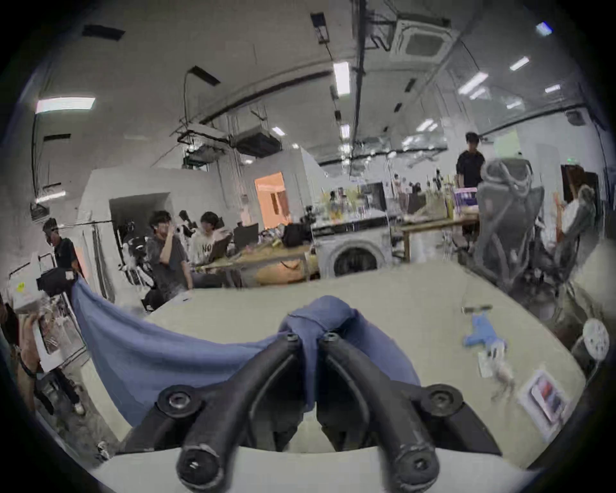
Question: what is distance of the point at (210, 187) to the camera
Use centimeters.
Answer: Approximately 553.2 cm

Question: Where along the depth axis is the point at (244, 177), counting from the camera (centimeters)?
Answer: Approximately 620.0 cm

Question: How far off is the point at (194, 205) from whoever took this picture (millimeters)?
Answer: Approximately 4846 mm

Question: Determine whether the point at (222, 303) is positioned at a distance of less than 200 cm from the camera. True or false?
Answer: True

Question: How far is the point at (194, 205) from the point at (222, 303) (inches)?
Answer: Approximately 201.0 in

